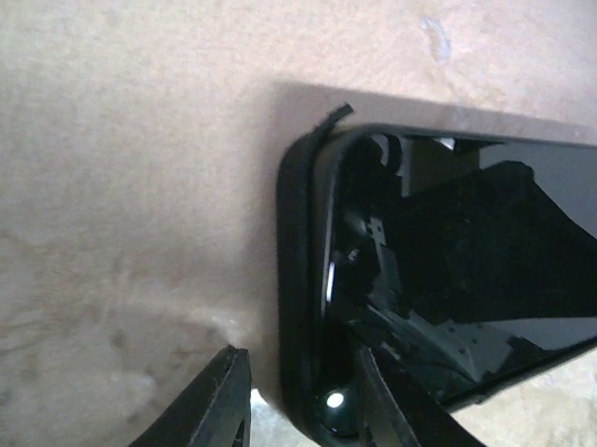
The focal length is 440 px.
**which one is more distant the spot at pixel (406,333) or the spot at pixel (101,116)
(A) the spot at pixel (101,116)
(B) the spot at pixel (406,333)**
B

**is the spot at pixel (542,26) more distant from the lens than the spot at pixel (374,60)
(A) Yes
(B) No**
A

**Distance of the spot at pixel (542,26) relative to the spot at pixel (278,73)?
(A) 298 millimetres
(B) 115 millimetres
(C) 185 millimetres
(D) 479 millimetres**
B

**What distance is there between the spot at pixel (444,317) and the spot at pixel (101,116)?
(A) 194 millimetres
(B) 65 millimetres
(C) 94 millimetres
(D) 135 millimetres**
C

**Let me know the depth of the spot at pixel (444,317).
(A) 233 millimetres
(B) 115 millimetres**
B

